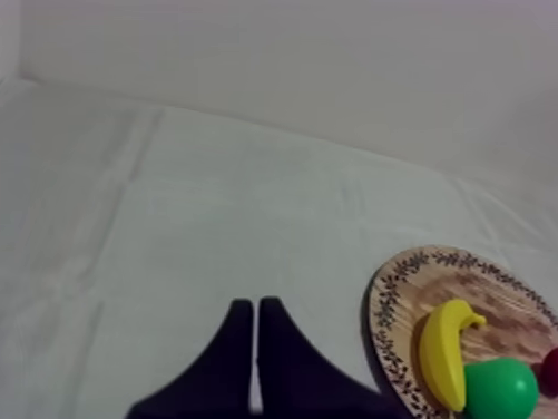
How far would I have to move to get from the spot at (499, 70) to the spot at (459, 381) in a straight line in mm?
approx. 572 millimetres

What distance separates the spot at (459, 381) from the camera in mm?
approx. 330 millimetres

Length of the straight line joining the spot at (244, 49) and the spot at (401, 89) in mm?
approx. 264 millimetres

